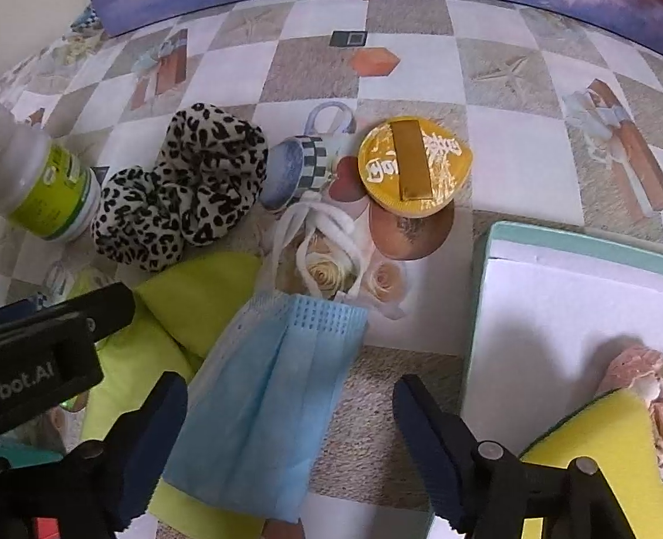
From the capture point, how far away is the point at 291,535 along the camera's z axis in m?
0.125

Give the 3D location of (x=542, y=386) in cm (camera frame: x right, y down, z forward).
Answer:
(9.0, 4.7, 12.7)

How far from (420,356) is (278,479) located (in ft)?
0.244

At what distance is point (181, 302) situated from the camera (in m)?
0.157

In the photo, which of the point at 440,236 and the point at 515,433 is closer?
the point at 515,433

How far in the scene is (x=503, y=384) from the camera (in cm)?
13.1

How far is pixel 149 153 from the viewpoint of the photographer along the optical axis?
0.208m

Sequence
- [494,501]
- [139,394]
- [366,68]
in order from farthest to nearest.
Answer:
[366,68]
[139,394]
[494,501]

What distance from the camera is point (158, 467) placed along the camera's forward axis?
0.257 ft

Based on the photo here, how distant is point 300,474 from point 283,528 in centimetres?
3.7

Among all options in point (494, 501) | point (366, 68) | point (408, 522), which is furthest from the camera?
point (366, 68)

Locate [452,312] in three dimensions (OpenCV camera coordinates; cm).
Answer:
(5.2, 1.8, 14.8)

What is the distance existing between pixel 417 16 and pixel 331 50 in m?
0.075

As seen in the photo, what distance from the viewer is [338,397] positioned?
0.133 meters

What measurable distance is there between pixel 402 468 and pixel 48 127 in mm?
399

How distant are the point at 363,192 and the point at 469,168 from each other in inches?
2.07

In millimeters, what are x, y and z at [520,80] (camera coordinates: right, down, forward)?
(121, -117, 180)

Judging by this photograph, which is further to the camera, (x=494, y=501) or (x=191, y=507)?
(x=191, y=507)

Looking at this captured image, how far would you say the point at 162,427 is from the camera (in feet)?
0.275

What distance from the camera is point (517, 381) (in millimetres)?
130

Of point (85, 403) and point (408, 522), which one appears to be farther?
point (85, 403)

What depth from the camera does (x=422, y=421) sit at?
0.091 metres

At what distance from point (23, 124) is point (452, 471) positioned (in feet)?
0.810
